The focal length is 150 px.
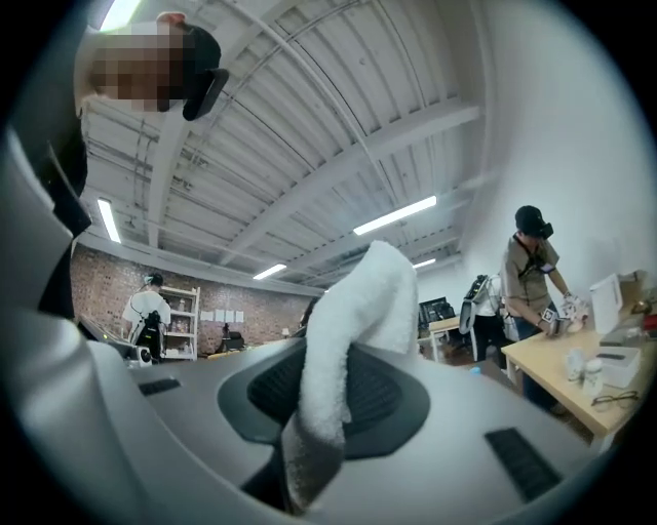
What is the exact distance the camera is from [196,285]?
3194mm

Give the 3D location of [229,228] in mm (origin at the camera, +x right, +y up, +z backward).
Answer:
(-1948, 634, -2752)

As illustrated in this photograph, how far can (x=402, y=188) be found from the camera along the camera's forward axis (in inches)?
91.62

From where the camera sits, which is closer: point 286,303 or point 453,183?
point 453,183

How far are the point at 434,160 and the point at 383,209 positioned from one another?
1237 millimetres

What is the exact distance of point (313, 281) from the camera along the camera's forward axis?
4.930 m

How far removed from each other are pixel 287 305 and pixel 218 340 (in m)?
2.554

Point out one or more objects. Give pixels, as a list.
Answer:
- cloth (355, 308)

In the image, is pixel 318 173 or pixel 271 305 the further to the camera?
pixel 271 305

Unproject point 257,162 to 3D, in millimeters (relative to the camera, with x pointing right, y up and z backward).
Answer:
(-888, 1230, -1671)

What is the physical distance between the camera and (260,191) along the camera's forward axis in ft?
6.936

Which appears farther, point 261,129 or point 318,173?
point 318,173

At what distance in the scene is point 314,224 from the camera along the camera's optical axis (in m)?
3.016

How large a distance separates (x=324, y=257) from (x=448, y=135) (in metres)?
3.333

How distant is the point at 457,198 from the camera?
7.639 feet

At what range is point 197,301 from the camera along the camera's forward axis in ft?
8.680

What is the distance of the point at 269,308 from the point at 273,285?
2.467 feet

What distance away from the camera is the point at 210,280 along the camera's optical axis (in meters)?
3.541
